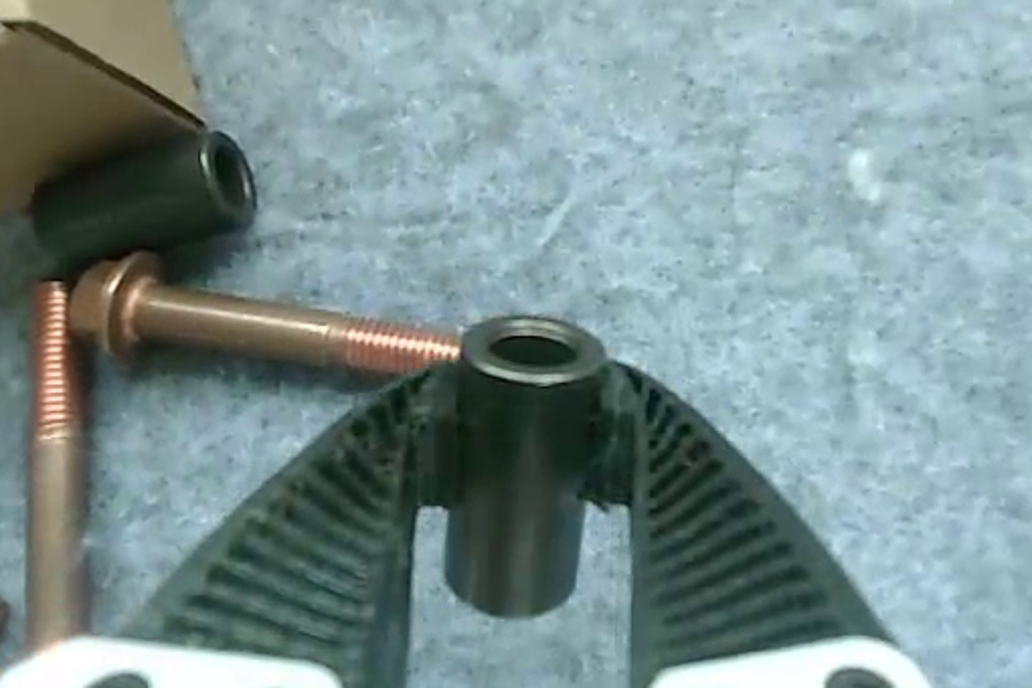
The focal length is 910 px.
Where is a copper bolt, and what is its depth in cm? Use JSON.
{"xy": [272, 320], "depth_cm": 15.9}
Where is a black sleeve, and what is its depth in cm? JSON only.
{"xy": [517, 488], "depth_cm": 10.6}
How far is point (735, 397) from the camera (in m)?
0.154
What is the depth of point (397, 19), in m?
0.176
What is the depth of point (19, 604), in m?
0.164
